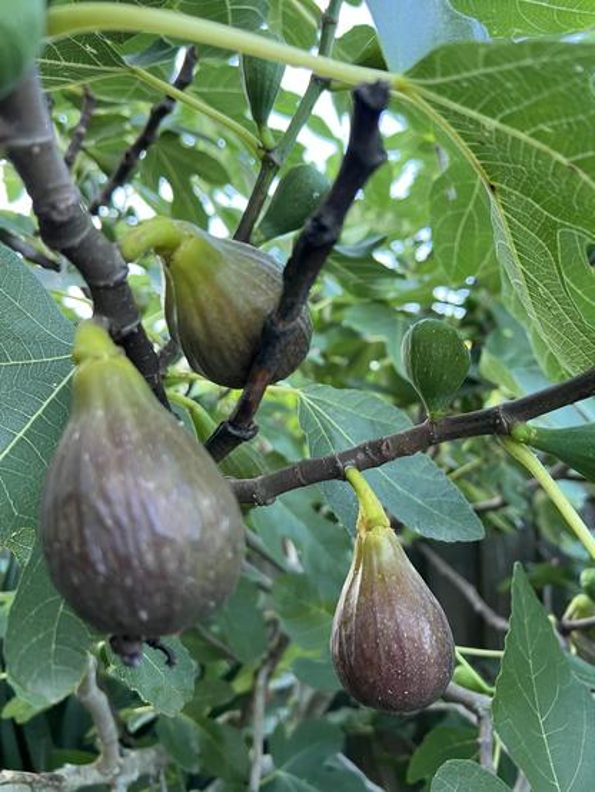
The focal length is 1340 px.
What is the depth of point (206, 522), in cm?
32.1
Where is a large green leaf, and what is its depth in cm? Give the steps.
Pixel: (389, 479)
Edge pixels: (299, 390), (469, 541)
Size in pixels = sqrt((469 - 299)^2 + (541 - 390)^2) = 227 px
Physical size: about 8.9 cm
Distance from the camera = focal length * physical size / size in pixels = 1340 * 8.9 / 227 = 52.5 cm
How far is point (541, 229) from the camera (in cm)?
41.1
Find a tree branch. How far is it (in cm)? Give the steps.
Pixel: (309, 262)
Edge pixels: (220, 459), (386, 85)
Size in pixels = sqrt((386 - 220)^2 + (459 - 85)^2) = 409 px
Physical size: about 10.4 cm
Distance from the camera = focal length * physical size / size in pixels = 1340 * 10.4 / 409 = 34.1 cm
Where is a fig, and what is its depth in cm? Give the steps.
Pixel: (135, 506)
Edge pixels: (92, 320), (163, 632)
Size in pixels = sqrt((163 - 92)^2 + (632 - 320)^2) = 320 px
Physical size: about 7.6 cm
Distance from the camera = focal length * physical size / size in pixels = 1340 * 7.6 / 320 = 31.8 cm
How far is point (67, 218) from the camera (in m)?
0.315
